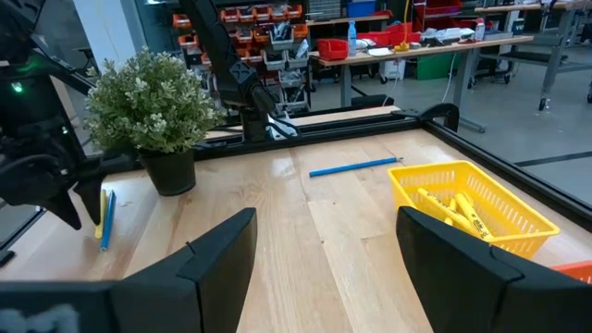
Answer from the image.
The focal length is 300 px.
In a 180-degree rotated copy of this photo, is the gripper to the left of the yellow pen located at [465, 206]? no
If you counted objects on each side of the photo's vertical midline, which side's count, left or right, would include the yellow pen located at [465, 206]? right
